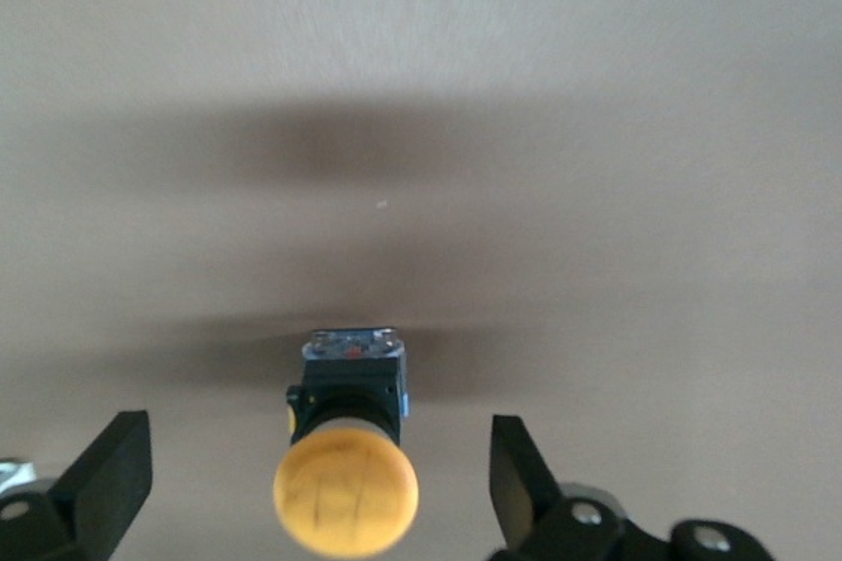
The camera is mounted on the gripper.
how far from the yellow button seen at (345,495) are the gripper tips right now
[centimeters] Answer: roughly 2.0 cm
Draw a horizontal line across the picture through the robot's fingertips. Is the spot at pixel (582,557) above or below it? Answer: below
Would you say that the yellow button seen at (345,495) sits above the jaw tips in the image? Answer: no
